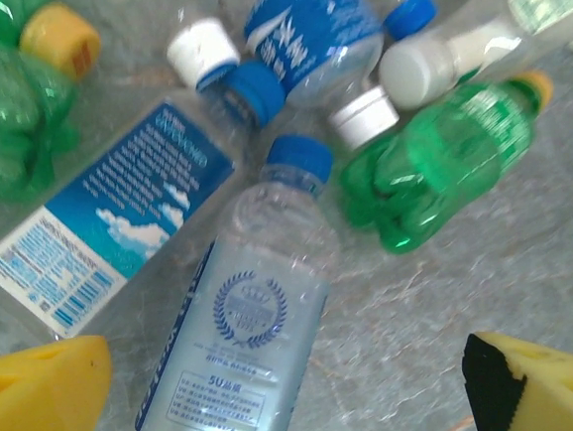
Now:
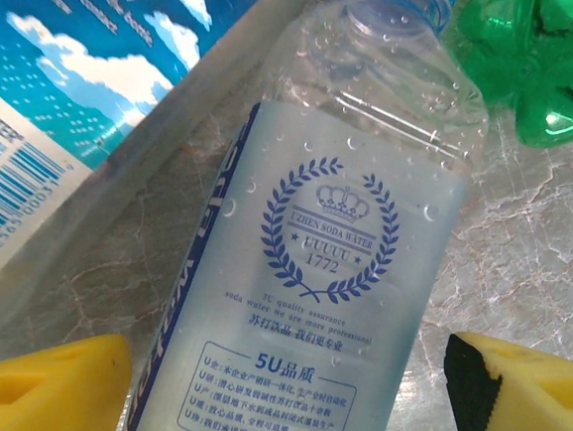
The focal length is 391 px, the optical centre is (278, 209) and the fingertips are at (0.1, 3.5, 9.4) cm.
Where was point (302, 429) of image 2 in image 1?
[234, 420]
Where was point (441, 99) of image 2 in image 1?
[311, 237]
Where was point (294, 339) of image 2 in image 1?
[230, 368]
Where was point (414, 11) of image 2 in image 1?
[301, 188]
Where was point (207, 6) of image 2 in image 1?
[188, 198]
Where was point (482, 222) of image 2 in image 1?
[373, 303]
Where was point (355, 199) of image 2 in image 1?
[262, 292]
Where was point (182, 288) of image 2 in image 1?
[170, 344]
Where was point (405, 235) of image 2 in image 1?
[291, 311]
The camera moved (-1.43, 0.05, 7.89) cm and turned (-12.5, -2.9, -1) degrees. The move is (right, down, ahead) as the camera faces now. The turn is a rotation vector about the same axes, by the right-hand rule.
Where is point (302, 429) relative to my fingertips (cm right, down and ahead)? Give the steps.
Same point in image 1: (234, 420)
Lens distortion: small
Corrected for the turn = (234, 420) rotated by (12.5, 2.9, 1) degrees = (254, 319)
Shift in y = 319 - 429 = -110 px
Pixels from centre = 319 - 209 = 110 px
Depth = (focal length · move down - pixels from centre · move ahead) / shift = (391 · 0.05 - 110 · 7.89) / (-110) = (19.55 - 867.9) / (-110) = -848.35 / (-110) = 7.7 cm
Right of the camera = (x - centre x) · depth / focal length = (302 - 278) · 7.7 / 391 = 0.5 cm
Down from the camera = (y - centre y) · depth / focal length = (429 - 209) · 7.7 / 391 = 4.3 cm
From the fingertips = (right, down, depth) - fingertips = (0.5, 4.3, 7.7) - (0.1, 3.5, 9.4) = (0.4, 0.8, -1.7) cm
Between the fingers? yes
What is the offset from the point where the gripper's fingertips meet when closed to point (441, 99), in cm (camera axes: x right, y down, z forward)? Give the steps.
Same point in image 1: (311, 237)
Lens distortion: small
Corrected for the turn = (311, 237) rotated by (12.5, 2.9, 1) degrees = (332, 152)
Shift in x = 332 - 441 = -109 px
Pixels from centre = 332 - 278 = 54 px
Depth = (focal length · move right - pixels from centre · move ahead) / shift = (391 · (-1.43) - 54 · 7.89) / (-109) = (-559.13 - 426.06) / (-109) = -985.19 / (-109) = 9.0 cm
Right of the camera = (x - centre x) · depth / focal length = (441 - 278) · 9.0 / 391 = 3.8 cm
Down from the camera = (y - centre y) · depth / focal length = (99 - 209) · 9.0 / 391 = -2.5 cm
From the fingertips = (right, down, depth) - fingertips = (3.8, -2.5, 9.0) - (0.1, 3.5, 9.4) = (3.7, -6.0, -0.4) cm
Between the fingers? no
